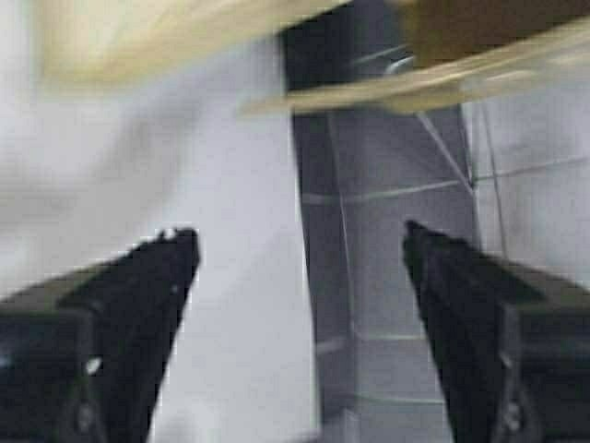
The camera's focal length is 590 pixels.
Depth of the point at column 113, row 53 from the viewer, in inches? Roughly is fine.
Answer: 20 inches
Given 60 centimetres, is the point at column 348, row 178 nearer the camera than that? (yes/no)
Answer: no
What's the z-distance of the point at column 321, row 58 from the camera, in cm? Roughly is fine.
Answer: 114 centimetres
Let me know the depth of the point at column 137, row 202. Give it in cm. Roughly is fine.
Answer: 67 centimetres
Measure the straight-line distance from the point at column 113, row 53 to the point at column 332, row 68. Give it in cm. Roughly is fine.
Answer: 69 centimetres
